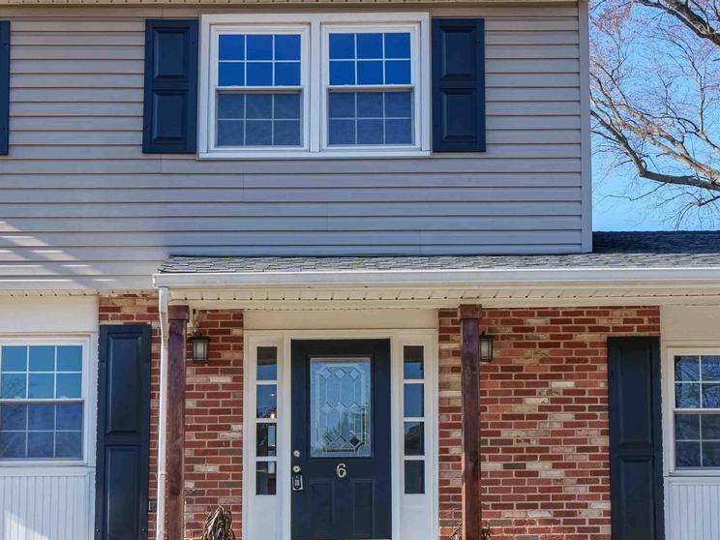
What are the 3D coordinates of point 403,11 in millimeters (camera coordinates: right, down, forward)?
(352, -2142, 12522)

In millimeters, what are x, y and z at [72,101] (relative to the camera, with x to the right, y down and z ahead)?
(-2371, -1387, 12280)

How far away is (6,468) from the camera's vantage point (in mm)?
11846

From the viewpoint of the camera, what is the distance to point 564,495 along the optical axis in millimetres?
11926

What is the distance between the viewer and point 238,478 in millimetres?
11838

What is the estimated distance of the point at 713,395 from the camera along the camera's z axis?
40.1ft

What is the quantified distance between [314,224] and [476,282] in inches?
71.8

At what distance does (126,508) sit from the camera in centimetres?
1174

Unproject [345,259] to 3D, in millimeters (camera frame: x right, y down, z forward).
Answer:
(-121, -77, 11777)

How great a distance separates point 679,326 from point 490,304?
64.1 inches

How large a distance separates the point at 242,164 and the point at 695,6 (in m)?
13.8

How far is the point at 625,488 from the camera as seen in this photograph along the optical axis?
39.1 ft

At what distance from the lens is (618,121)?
25165 mm

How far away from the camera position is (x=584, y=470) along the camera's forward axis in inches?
471

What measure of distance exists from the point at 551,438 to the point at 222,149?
357 cm

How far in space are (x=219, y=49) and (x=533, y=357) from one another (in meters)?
3.63

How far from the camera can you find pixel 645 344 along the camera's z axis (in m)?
12.1

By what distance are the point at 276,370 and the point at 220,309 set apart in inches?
27.1
